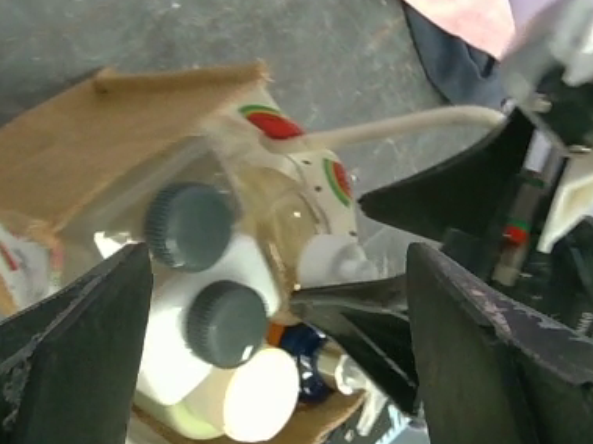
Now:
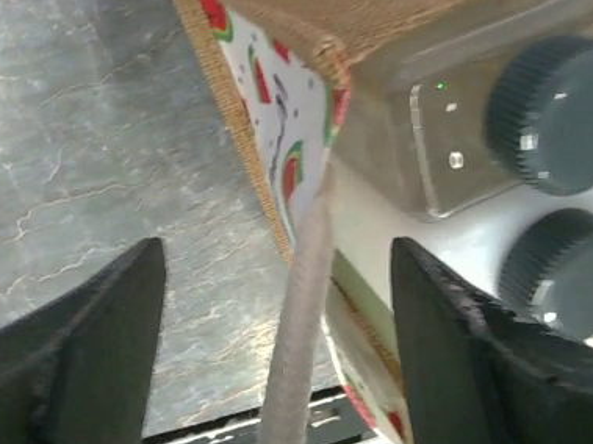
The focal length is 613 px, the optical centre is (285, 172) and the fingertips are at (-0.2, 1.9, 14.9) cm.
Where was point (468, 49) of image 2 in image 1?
[125, 203]
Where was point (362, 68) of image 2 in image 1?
[64, 232]
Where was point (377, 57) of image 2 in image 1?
[72, 223]
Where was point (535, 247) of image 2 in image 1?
[198, 310]
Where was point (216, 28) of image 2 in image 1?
out of view
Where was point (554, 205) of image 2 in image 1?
[205, 281]
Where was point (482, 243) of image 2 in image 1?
[173, 314]
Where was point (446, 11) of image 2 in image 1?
[106, 187]
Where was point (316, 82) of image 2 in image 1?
[39, 247]
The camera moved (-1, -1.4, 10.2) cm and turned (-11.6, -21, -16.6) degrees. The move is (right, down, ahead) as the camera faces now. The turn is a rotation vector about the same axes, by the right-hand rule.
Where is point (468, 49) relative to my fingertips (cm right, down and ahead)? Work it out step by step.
In image 1: (125, 203)
Lens distortion: small
With the camera's turn undone = (125, 203) rotated by (11.6, 21, 16.6) degrees = (366, 65)
Disparity in x = 366 − 468 = -102 px
Pixels from centre = 366 − 285 = 81 px
Depth = (focal length × move right − pixels from centre × move ahead) ÷ disparity = (613 × (-1) − 81 × 10.2) ÷ (-102) = (-613 − 826.2) ÷ (-102) = -1439.2 ÷ (-102) = 14.1 cm
Right of the camera = (x − centre x) × depth ÷ focal length = (468 − 285) × 14.1 ÷ 613 = 4.2 cm
Down from the camera = (y − centre y) × depth ÷ focal length = (49 − 172) × 14.1 ÷ 613 = -2.8 cm
From the fingertips = (right, down, depth) − fingertips = (4.2, -2.8, 14.1) − (-0.2, 1.9, 14.9) = (4.4, -4.7, -0.8) cm
Would the fingertips close on that exact spot? no
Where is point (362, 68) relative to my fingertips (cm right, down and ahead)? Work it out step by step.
In image 1: (64, 232)
Lens distortion: small
With the camera's turn undone = (64, 232) rotated by (11.6, 21, 16.6) degrees = (305, 77)
Disparity in x = 305 − 362 = -57 px
Pixels from centre = 305 − 285 = 20 px
Depth = (focal length × move right − pixels from centre × move ahead) ÷ disparity = (613 × (-1) − 20 × 10.2) ÷ (-57) = (-613 − 204) ÷ (-57) = -817 ÷ (-57) = 14.3 cm
Right of the camera = (x − centre x) × depth ÷ focal length = (362 − 285) × 14.3 ÷ 613 = 1.8 cm
Down from the camera = (y − centre y) × depth ÷ focal length = (68 − 172) × 14.3 ÷ 613 = -2.4 cm
From the fingertips = (right, down, depth) − fingertips = (1.8, -2.4, 14.3) − (-0.2, 1.9, 14.9) = (2.0, -4.3, -0.6) cm
Would the fingertips close on that exact spot? no
